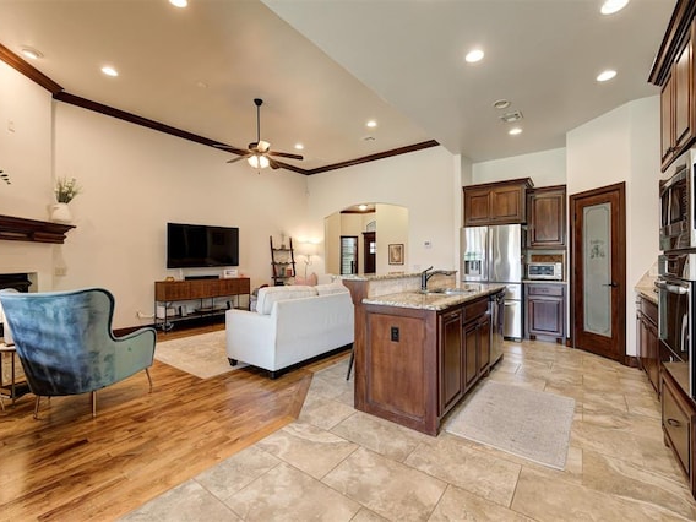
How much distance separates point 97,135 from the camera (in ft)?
17.0

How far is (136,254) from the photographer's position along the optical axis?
565 centimetres

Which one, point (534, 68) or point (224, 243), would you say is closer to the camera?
point (534, 68)

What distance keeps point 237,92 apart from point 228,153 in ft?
8.50

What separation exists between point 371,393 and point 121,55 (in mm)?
4558

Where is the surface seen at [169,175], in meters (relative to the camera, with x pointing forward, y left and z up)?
(6.04, 3.24, 1.56)

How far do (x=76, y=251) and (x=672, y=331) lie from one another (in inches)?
269

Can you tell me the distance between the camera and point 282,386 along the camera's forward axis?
3.29 metres

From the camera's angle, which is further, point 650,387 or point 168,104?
point 168,104

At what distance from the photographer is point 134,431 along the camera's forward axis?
2.48 meters

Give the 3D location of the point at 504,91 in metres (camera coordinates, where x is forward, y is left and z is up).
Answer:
(3.51, -1.72, 1.86)

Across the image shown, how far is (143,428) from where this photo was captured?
253 cm

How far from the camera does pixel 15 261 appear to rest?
4004 millimetres

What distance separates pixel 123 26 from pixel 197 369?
12.0 feet

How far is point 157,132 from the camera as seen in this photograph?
585 cm

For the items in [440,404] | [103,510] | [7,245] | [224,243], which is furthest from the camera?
[224,243]

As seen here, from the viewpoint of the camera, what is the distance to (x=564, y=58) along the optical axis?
2.91 metres

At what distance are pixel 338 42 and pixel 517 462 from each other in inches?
131

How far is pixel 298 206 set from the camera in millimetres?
8460

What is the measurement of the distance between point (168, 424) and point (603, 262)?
5.14 metres

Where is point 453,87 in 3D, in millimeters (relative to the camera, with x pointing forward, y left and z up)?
(3403, -1130, 1837)

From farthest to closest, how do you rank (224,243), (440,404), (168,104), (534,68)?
(224,243)
(168,104)
(534,68)
(440,404)

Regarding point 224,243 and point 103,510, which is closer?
point 103,510
